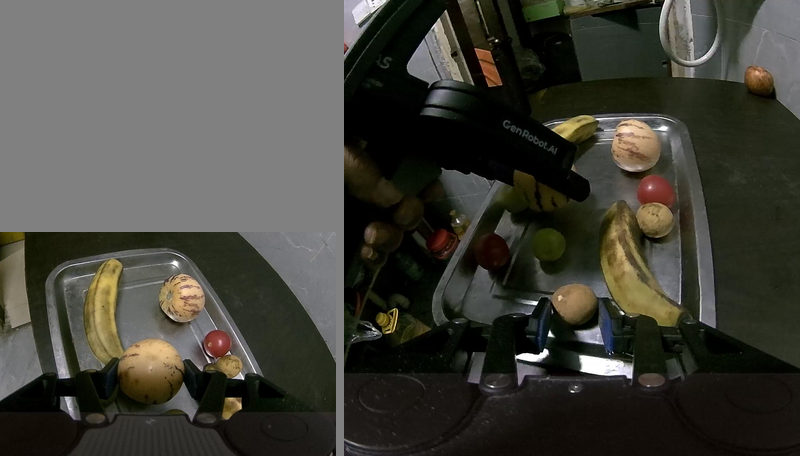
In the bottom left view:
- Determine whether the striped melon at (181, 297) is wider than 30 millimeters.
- Yes
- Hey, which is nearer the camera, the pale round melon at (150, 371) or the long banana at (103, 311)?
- The pale round melon
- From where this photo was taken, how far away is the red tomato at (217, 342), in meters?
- ~0.190 meters
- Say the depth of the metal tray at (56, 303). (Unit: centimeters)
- ~18.8 centimeters
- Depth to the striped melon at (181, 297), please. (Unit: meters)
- ~0.188 meters
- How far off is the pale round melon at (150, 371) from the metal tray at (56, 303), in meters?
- ~0.130 meters
